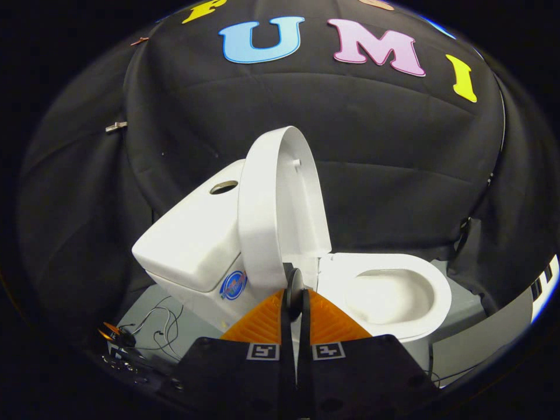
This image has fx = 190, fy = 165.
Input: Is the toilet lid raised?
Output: Yes, it's up
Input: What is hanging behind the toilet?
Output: A black cloth
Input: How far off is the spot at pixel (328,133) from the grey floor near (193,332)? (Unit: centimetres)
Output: 105.8 cm
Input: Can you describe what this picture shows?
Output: A wide-angle view over a gripper with orange fingers shows a white toilet with its lid up, in front of a black cloth decorated with colourful letters.
